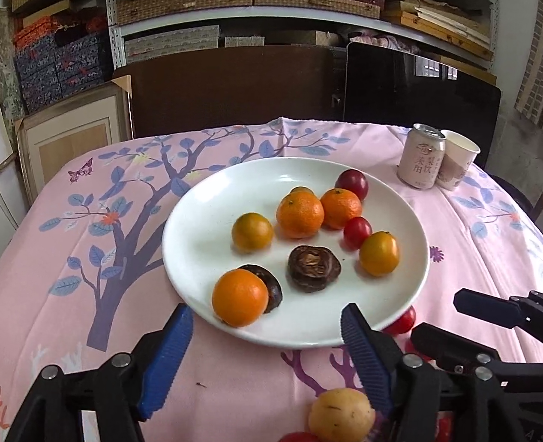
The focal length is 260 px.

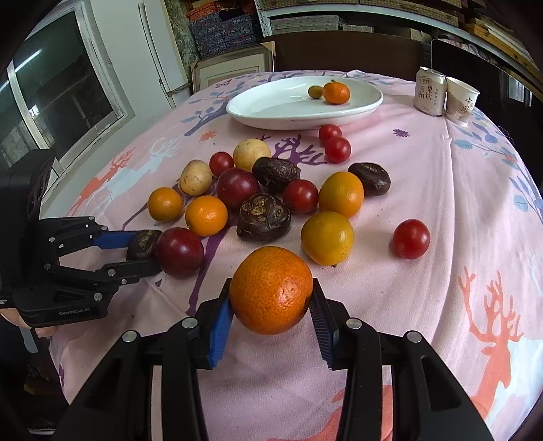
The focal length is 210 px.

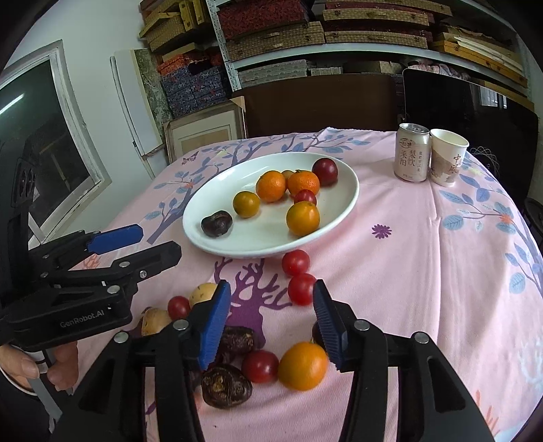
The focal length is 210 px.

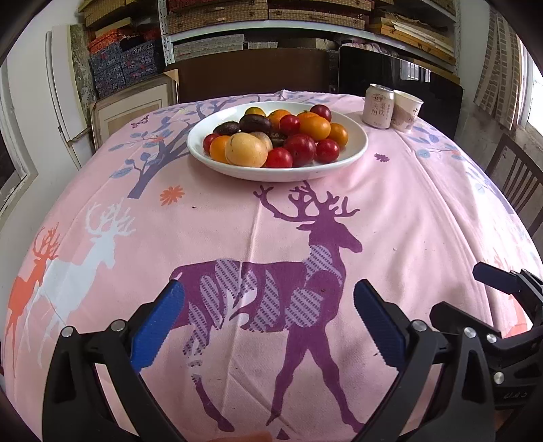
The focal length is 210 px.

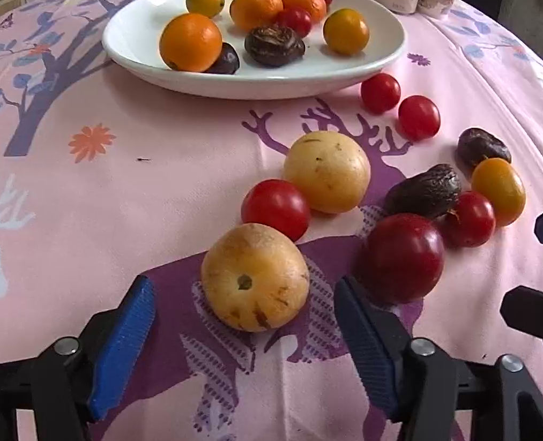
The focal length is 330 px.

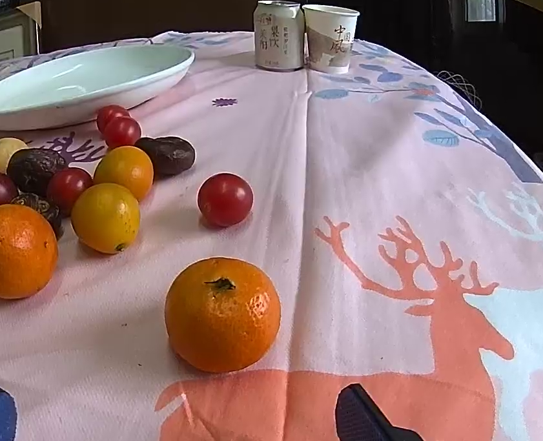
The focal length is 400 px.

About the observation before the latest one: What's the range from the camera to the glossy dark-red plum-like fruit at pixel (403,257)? 121 millimetres
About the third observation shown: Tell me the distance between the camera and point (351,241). 234 millimetres
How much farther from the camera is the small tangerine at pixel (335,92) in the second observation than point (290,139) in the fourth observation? 42 millimetres
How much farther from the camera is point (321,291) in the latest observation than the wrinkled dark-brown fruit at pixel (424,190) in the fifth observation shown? 47 millimetres
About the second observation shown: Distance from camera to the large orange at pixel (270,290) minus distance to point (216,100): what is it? -341 millimetres
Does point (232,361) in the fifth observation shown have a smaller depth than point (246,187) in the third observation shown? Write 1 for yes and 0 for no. 1
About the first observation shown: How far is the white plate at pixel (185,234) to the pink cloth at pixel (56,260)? 177 millimetres
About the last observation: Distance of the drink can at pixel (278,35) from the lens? 460 millimetres
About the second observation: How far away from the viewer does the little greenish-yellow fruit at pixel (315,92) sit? 307 millimetres
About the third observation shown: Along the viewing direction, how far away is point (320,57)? 875 millimetres
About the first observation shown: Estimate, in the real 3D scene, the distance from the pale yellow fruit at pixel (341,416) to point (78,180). 499 millimetres
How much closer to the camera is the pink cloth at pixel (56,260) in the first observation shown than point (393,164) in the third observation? 107 millimetres
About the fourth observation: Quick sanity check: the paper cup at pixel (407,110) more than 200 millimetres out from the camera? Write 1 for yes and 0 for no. 1
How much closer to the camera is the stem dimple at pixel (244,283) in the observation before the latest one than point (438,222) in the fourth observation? 74 millimetres
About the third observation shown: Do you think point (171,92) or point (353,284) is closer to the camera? point (353,284)
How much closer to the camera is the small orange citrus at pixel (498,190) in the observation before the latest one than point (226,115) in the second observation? 198 millimetres
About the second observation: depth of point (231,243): 175 millimetres
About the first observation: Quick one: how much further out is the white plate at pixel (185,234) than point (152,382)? 184 millimetres
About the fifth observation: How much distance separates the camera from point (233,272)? 114 millimetres
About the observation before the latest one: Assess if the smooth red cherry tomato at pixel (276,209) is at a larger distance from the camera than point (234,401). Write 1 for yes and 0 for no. 1
